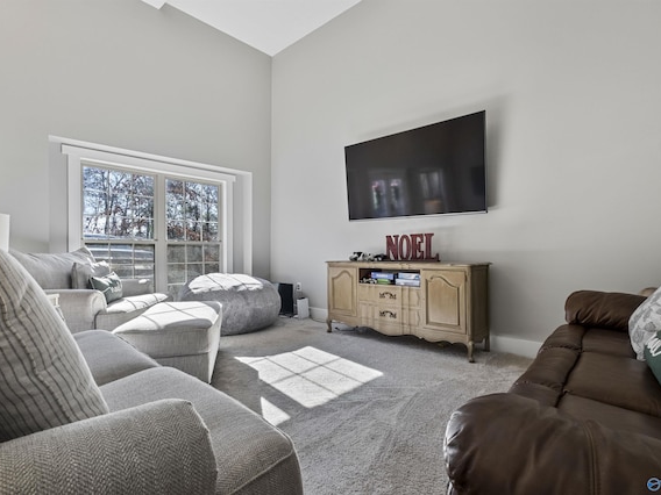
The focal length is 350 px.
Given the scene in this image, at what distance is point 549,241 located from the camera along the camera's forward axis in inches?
106

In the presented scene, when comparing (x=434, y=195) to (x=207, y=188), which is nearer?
(x=434, y=195)

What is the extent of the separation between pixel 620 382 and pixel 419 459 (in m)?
0.77

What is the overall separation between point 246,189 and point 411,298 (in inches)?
113

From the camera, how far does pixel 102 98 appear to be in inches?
135

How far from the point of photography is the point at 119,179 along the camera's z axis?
12.3 ft

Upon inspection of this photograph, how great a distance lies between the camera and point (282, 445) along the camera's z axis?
0.79 metres

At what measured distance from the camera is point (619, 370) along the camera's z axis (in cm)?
122

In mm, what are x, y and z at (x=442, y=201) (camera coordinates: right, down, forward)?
(1002, -413, 3147)

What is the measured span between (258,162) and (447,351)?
11.2 feet

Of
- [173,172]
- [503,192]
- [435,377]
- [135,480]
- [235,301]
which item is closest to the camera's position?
[135,480]

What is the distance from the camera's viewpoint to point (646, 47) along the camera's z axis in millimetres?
2340

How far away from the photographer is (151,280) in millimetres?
3953

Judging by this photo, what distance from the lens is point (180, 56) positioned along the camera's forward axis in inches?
158

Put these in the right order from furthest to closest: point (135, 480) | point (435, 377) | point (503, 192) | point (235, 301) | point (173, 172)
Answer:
point (173, 172)
point (235, 301)
point (503, 192)
point (435, 377)
point (135, 480)

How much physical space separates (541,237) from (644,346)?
5.09 ft

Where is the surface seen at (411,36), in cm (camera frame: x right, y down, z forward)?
(80, -210, 347)

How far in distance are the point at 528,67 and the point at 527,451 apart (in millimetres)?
3142

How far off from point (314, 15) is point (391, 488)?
4.60 meters

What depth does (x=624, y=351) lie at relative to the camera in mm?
1445

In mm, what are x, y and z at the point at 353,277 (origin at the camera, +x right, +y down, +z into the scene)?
(217, 291, 3427)

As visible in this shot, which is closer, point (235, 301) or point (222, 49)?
point (235, 301)

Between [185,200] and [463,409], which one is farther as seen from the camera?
[185,200]
